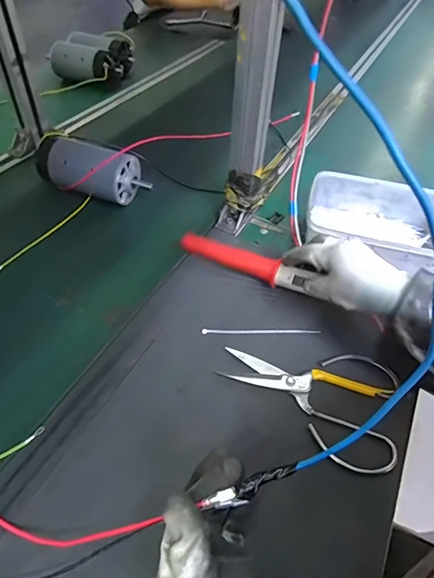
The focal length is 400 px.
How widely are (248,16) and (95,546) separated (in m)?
0.535

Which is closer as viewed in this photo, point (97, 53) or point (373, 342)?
point (373, 342)

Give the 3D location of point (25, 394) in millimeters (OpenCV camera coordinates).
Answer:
(-208, 114, 433)

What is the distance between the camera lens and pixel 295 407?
0.434 meters

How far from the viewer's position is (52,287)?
55.4 cm

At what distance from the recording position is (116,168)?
63.0 centimetres

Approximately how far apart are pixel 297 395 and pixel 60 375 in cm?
26.7

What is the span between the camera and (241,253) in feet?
1.811

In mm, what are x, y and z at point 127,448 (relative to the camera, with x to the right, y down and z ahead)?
(-90, 159, 399)

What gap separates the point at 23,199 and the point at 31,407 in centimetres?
45.9

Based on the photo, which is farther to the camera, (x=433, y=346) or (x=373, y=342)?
(x=373, y=342)

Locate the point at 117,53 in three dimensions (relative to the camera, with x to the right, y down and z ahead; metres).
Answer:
(-0.243, -0.578, 0.978)

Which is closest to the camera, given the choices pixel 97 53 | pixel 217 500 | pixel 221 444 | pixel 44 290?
pixel 217 500

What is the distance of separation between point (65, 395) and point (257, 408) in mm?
209

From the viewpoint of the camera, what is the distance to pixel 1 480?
14.70 inches

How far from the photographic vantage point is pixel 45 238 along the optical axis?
0.636 metres

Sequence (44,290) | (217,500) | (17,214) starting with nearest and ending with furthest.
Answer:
(217,500) < (44,290) < (17,214)

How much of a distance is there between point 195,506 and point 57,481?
163 millimetres

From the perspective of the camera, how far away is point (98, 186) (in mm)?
641

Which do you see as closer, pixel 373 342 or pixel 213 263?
pixel 373 342

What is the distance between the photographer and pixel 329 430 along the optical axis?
420 millimetres

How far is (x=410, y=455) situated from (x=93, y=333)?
94.3 centimetres

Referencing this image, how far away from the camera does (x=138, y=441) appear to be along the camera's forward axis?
0.404 metres
